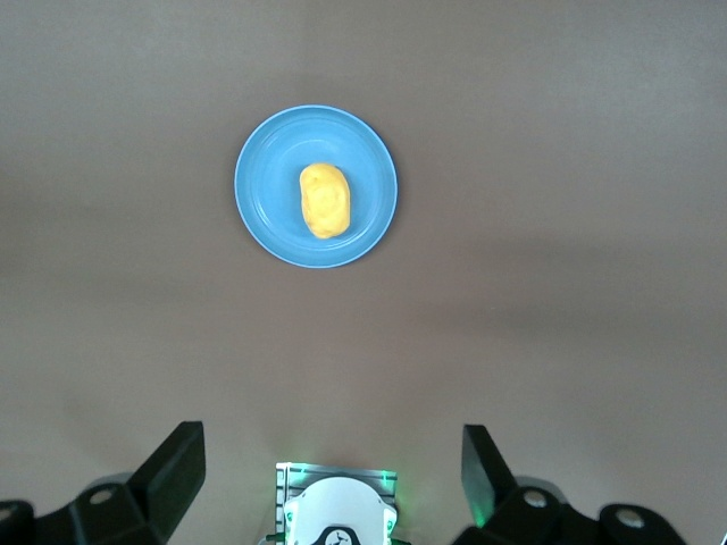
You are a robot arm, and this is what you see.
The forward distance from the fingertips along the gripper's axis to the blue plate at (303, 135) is 0.393 m.
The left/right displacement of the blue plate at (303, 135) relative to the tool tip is 0.061 m left.
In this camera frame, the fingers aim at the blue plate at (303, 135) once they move up.
